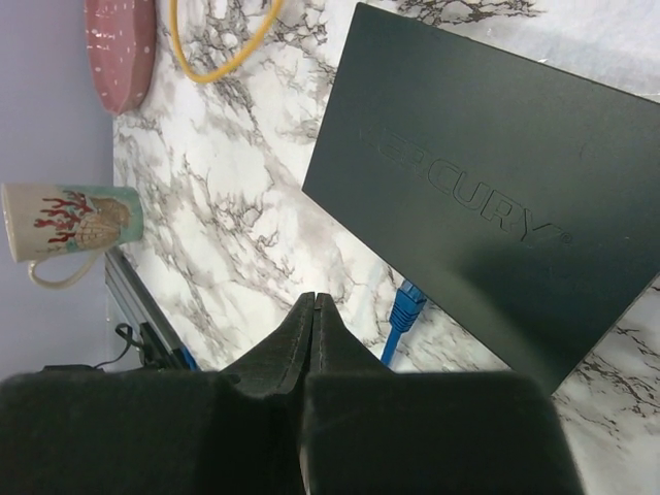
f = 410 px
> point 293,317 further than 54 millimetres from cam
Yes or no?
yes
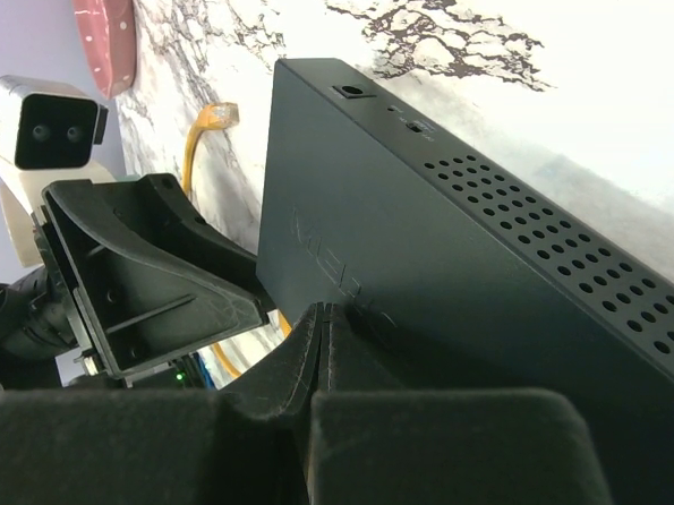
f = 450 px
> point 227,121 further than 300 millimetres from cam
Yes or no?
no
